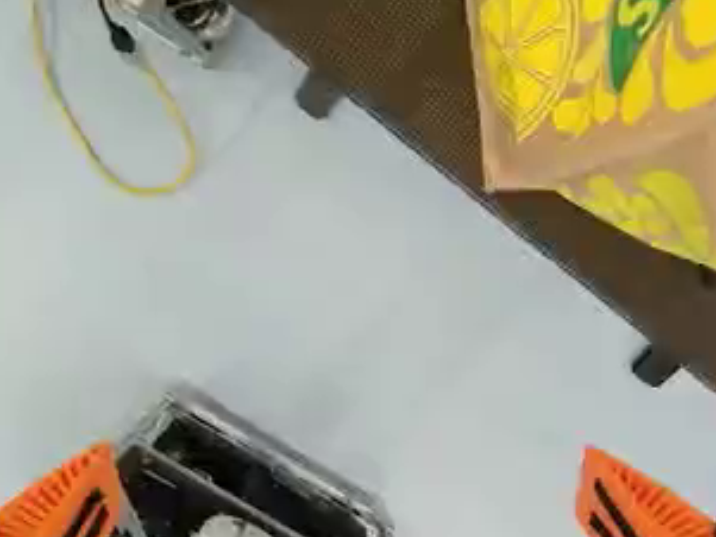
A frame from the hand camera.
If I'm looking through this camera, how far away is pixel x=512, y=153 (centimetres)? 46.6 centimeters
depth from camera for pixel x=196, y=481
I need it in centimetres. 85.3 centimeters
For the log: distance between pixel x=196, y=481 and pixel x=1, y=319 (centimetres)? 64.0 centimeters
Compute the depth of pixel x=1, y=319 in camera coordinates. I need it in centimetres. 118.5 centimeters
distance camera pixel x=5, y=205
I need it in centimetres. 116.4 centimeters
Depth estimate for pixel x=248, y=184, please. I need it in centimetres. 115.8 centimeters
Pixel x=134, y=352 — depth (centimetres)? 119.2 centimeters
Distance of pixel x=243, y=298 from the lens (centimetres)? 118.0 centimeters
